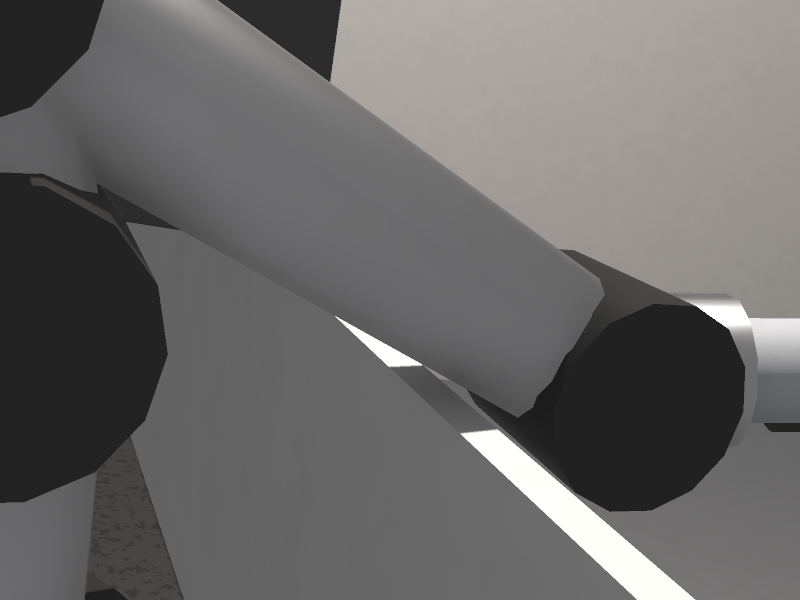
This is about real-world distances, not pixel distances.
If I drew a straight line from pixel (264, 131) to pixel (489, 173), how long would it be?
353 centimetres.
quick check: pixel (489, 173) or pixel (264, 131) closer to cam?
Pixel (264, 131).
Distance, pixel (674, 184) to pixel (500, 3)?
98 centimetres.
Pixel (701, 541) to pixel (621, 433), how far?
264 centimetres.
